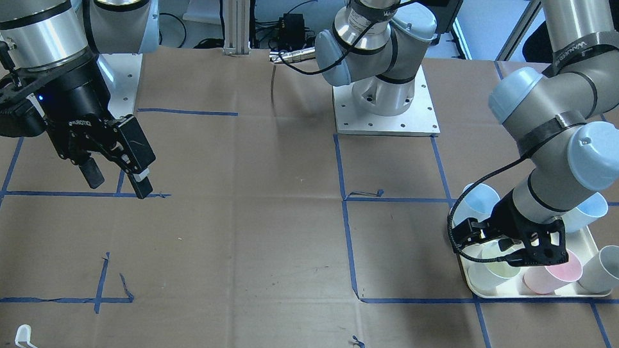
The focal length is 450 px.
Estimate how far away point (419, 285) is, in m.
0.891
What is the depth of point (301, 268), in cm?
89.7
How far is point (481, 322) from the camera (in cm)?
85.8
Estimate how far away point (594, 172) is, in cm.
54.3
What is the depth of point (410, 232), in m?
0.951
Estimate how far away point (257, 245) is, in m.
0.913
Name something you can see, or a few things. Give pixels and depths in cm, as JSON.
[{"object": "grey cup", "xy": [612, 266], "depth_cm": 88.2}, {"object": "cream plastic tray", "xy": [576, 292], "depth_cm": 89.2}]
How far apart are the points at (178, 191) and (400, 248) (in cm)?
48.9
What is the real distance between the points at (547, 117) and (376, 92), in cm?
53.0
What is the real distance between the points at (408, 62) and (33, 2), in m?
0.784
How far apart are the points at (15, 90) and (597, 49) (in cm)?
73.1
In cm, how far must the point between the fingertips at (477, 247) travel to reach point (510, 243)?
5.5
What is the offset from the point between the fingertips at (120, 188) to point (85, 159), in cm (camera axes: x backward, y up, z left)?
0.2, 3.8, 4.6
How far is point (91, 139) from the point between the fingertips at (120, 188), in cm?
9.1
